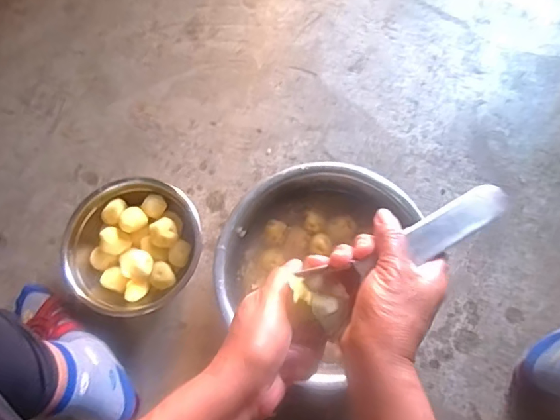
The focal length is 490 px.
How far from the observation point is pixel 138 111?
2.688 ft

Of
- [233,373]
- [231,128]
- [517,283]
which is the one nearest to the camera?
[233,373]

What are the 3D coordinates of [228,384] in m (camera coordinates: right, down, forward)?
(-0.035, 0.117, 0.325)

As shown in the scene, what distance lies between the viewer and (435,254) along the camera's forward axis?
1.303ft

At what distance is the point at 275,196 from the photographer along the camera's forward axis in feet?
2.258

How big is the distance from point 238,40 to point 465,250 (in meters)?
0.517

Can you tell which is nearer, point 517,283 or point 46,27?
point 517,283

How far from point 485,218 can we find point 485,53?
535 millimetres

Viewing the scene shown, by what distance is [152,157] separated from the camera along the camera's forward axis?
789mm

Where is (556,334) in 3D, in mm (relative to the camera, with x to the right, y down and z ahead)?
(360, 162, 634)

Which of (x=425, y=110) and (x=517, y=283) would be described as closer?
(x=517, y=283)

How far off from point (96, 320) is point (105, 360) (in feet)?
0.344

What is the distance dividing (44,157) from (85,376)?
40.9 centimetres

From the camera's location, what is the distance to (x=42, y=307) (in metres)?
0.689

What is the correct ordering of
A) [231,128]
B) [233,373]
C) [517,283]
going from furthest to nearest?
[231,128] > [517,283] > [233,373]

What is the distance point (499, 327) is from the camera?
2.286ft

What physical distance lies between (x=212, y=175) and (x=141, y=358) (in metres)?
0.296

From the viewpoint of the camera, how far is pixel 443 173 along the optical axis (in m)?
0.762

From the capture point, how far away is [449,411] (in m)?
0.667

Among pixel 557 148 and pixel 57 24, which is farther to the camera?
pixel 57 24

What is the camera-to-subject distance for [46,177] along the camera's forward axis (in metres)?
0.788

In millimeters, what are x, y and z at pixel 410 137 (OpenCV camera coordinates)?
(211, -117, 787)

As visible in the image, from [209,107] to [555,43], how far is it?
0.604 m
